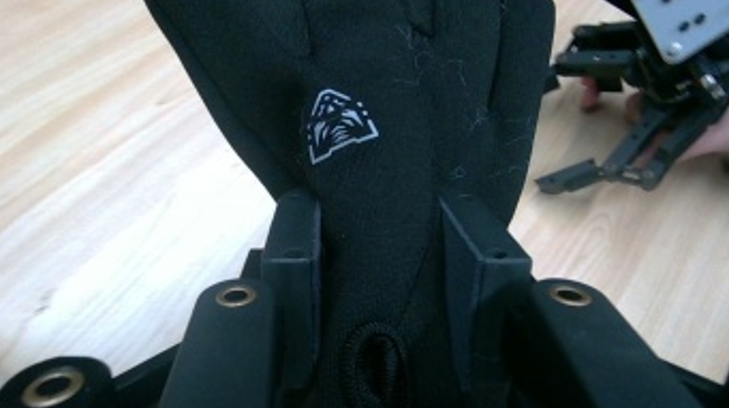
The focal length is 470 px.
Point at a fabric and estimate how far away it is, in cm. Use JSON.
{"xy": [377, 265], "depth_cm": 9.7}
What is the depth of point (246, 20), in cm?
10.7
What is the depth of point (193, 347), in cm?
6.4
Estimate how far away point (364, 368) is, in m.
0.091
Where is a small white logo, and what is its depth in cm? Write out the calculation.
Position in the image: (340, 127)
Edges: (304, 133), (365, 106)
Span in the image = sqrt((365 - 304)^2 + (133 - 106)^2) = 67 px
Actual span ≈ 1.5 cm
Distance from the camera = focal length * actual span / span in the image = 470 * 1.5 / 67 = 10.5 cm
